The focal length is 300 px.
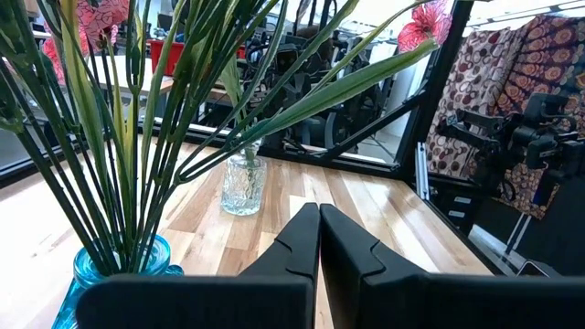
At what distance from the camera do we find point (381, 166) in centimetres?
82.8

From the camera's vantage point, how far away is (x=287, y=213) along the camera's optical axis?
51.4cm

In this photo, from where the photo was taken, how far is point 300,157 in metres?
0.782

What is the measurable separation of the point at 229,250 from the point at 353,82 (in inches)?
12.84

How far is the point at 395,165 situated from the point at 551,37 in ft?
8.565

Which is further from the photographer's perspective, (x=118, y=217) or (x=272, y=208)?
(x=272, y=208)

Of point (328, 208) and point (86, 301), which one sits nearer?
point (86, 301)

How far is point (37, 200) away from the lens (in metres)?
0.407

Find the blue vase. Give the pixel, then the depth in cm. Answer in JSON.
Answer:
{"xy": [86, 272], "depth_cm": 15.3}

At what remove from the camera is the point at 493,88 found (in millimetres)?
2909

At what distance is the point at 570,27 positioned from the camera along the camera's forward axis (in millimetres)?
2260

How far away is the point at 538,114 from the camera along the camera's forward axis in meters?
0.624

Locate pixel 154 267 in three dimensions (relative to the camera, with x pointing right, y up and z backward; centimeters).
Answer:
(-7.9, -5.6, -16.6)

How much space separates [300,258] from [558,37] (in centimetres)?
324.9

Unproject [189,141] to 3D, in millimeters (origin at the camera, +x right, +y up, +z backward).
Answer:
(-268, 66, -756)

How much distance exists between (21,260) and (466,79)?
4.082 m

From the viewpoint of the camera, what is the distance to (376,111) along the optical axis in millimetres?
2281

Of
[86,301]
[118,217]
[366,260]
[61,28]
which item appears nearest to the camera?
[86,301]
